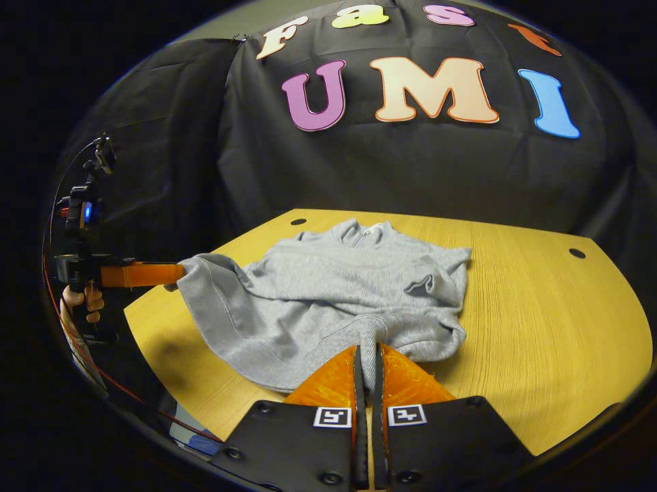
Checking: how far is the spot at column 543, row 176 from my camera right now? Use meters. About 0.365 meters.
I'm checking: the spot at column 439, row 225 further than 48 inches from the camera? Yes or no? No.
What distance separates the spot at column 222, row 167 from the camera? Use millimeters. About 933 millimeters.
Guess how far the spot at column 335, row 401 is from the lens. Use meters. About 0.070 meters.
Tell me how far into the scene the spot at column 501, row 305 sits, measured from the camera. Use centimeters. About 26.1 centimeters.
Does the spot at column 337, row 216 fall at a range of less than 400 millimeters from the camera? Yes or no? No.
